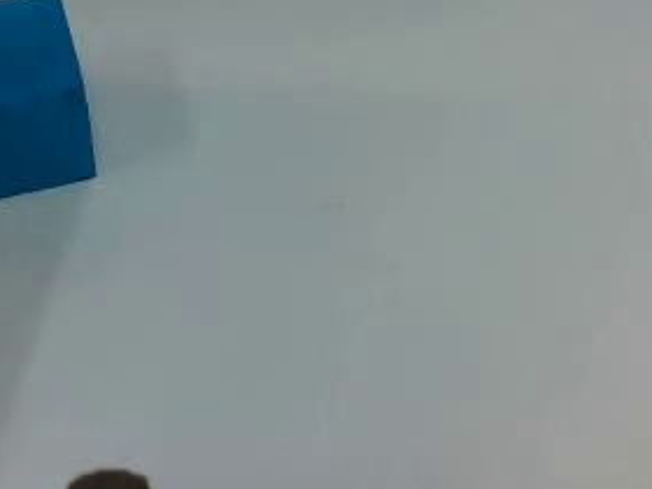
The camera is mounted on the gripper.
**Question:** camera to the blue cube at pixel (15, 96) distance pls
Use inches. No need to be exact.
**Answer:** 18in or so.

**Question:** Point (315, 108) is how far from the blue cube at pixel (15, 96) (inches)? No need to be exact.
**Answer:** Around 5in.

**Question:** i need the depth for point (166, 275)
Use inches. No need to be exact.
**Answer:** I'd estimate 19in.

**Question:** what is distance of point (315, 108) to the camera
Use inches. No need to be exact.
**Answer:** It's 21in away.

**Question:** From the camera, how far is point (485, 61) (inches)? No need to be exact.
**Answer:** Estimated at 21in.

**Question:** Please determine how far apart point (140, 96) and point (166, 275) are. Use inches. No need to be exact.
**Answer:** Best guess: 3in.

